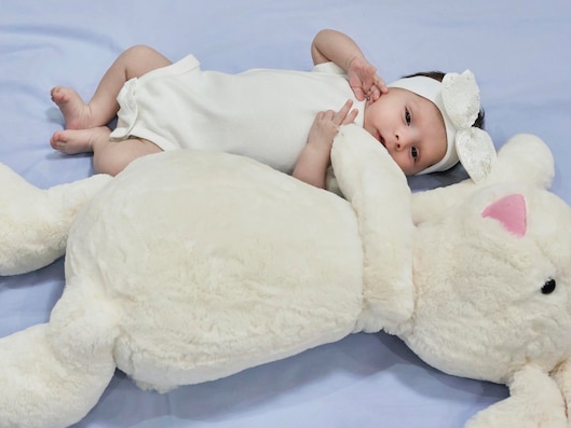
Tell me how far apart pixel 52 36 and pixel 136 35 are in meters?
0.17

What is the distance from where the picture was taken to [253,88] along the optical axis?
4.04 ft

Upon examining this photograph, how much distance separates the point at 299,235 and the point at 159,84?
0.50 meters

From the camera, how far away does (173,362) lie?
866 millimetres

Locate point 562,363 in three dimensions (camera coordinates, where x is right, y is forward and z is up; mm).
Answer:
(390, 950, -211)

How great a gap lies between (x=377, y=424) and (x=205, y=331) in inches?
12.3

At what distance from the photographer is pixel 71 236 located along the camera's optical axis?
920mm

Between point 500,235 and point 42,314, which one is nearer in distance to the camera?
point 500,235

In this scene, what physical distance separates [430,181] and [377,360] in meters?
0.41

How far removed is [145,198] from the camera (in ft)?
2.92

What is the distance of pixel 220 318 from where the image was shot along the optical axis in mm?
865

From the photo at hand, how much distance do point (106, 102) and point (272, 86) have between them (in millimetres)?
322

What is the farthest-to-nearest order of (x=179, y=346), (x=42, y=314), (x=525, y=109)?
(x=525, y=109) > (x=42, y=314) > (x=179, y=346)

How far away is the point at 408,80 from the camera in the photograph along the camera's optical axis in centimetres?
132

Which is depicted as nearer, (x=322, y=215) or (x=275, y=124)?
(x=322, y=215)

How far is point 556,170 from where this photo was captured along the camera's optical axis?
1341 mm

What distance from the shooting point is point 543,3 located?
1647mm

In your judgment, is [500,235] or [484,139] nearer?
[500,235]

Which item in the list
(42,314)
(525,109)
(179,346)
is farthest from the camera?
(525,109)

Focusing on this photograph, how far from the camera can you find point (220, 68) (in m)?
1.45

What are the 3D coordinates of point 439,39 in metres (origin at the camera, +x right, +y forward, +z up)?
(0.35, 1.56, 0.40)

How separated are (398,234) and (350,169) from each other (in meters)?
0.15

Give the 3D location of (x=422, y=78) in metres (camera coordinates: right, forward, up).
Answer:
(0.27, 1.32, 0.26)
